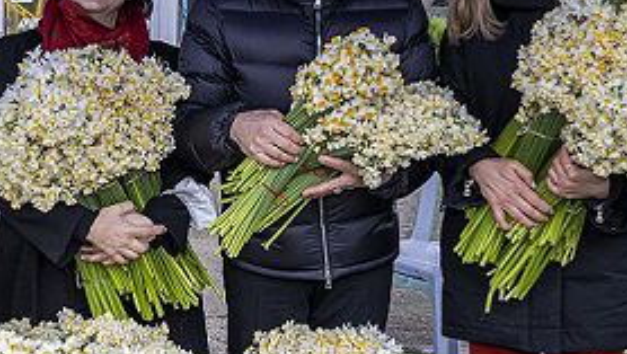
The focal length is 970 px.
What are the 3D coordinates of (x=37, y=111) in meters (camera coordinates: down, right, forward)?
(-0.16, -0.66, 2.24)

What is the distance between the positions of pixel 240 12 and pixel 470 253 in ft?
3.03

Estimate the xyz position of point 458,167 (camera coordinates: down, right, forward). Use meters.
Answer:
(-0.03, 0.39, 2.69)

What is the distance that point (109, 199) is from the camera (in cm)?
245

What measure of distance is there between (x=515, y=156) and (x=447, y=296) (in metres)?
0.54

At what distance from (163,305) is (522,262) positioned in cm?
98

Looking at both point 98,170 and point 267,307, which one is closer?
point 98,170

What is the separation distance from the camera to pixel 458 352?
413 cm

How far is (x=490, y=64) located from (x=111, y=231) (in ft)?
3.85

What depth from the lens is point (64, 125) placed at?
7.36ft

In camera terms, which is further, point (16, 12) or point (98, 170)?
point (16, 12)

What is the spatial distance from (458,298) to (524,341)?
0.72 ft

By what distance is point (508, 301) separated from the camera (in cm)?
277

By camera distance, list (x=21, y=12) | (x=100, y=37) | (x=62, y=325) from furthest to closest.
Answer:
(x=21, y=12) → (x=100, y=37) → (x=62, y=325)

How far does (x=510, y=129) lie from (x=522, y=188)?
198 mm

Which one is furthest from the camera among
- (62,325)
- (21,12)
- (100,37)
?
(21,12)

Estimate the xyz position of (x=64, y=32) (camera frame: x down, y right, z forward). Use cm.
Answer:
(-42, -72, 272)

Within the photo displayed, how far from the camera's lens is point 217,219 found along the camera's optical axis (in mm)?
2573

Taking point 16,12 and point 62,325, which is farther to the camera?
point 16,12

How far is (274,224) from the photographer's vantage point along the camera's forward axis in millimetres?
2653

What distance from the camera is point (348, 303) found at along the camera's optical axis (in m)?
2.81

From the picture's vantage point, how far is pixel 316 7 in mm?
2726

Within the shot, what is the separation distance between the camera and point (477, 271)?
9.25 feet
